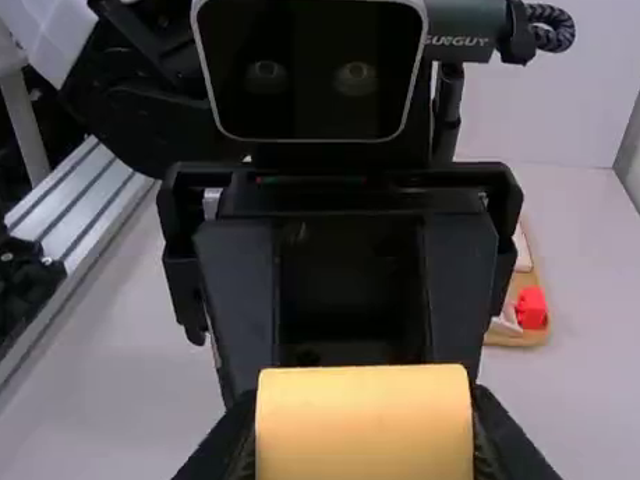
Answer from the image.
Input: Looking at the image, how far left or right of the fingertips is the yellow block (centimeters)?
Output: 0.1 cm left.
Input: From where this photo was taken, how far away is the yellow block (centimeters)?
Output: 7.7 cm.
